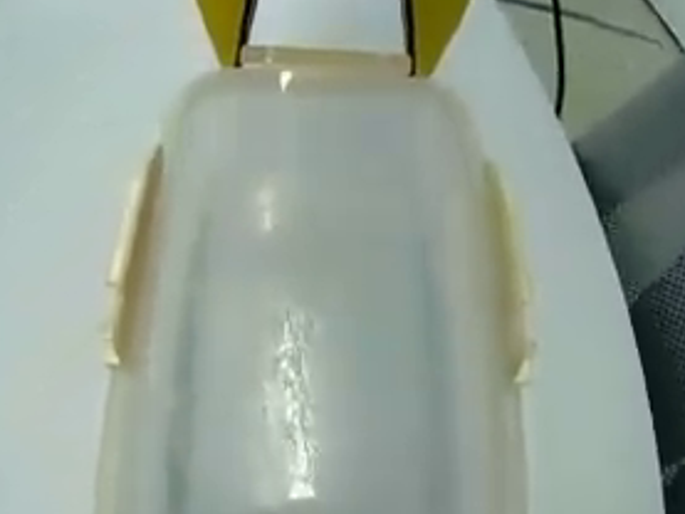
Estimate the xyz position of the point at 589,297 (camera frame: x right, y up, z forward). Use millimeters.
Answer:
(124, -16, 242)

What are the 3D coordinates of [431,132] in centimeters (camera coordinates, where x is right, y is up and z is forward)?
(4.0, 5.8, 23.4)

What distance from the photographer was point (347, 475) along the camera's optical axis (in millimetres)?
155

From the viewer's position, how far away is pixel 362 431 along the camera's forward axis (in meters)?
0.16

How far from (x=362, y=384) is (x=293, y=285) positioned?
4.4cm

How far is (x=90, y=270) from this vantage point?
0.716ft

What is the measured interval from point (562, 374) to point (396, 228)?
0.10 m

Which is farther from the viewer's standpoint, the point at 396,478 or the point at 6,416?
the point at 6,416

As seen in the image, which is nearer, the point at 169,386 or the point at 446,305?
the point at 169,386

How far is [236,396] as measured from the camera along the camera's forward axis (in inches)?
6.55

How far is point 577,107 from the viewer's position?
62.77 inches

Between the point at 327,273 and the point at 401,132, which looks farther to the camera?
the point at 401,132

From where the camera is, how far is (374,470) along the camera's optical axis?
0.516 ft

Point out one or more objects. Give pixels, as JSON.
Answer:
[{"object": "clear plastic container", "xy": [310, 352]}]

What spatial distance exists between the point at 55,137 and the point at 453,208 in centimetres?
21.4

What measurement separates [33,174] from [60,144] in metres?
0.02

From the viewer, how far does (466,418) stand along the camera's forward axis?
0.565ft

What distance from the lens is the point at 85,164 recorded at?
249 mm
